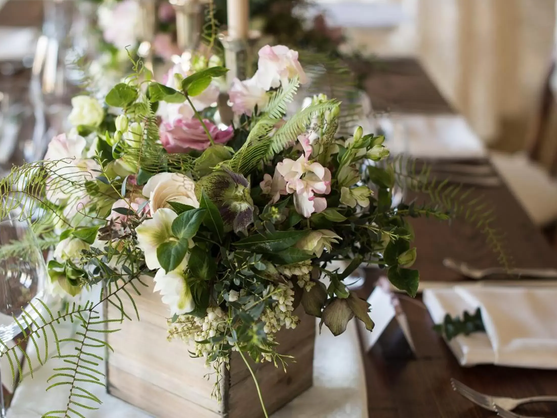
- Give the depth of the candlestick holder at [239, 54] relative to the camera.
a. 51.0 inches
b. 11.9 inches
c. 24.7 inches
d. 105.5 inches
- a. 51.0 inches
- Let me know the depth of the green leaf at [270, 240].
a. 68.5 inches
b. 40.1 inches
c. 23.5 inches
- b. 40.1 inches
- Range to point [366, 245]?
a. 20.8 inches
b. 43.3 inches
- b. 43.3 inches
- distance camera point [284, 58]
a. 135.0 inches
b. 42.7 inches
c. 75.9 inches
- b. 42.7 inches
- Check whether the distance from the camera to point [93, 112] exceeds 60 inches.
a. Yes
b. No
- b. No
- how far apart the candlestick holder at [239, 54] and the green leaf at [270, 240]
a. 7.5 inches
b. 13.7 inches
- b. 13.7 inches
